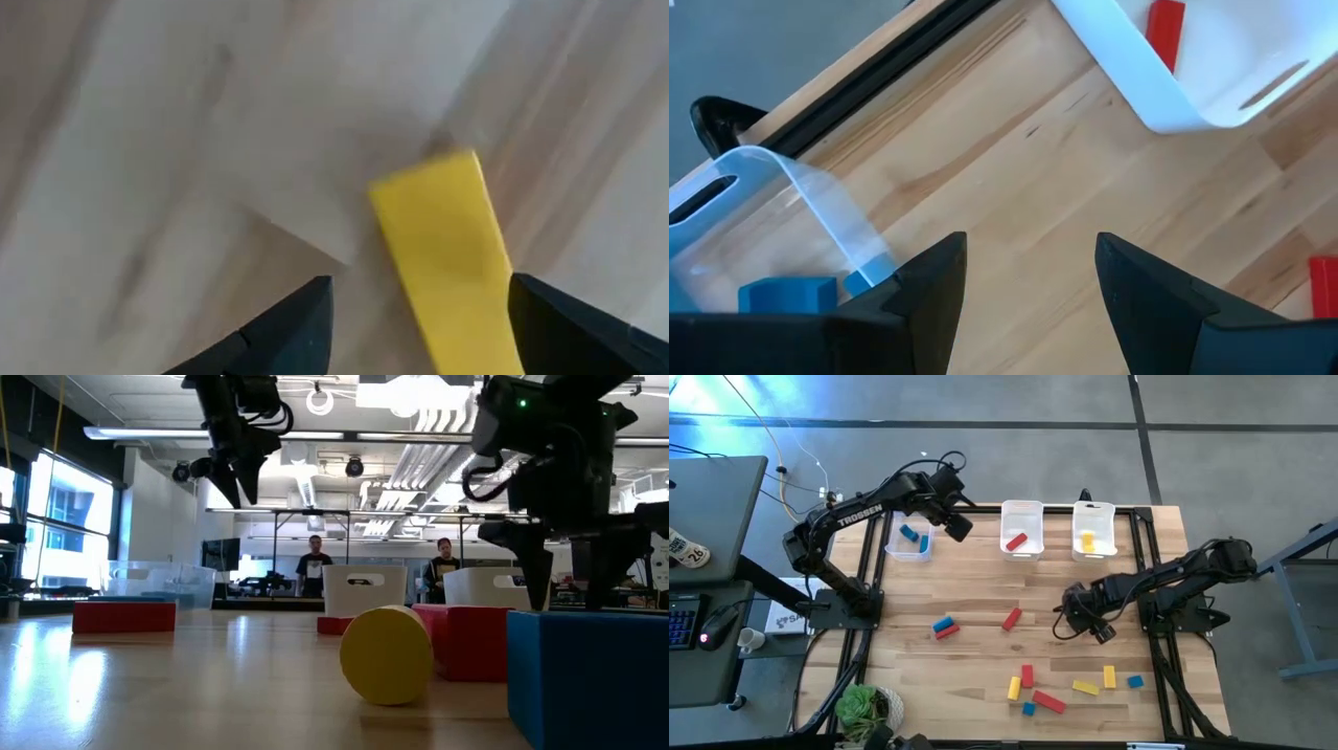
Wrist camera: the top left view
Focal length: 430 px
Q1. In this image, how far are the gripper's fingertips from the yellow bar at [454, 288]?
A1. 0.011 m

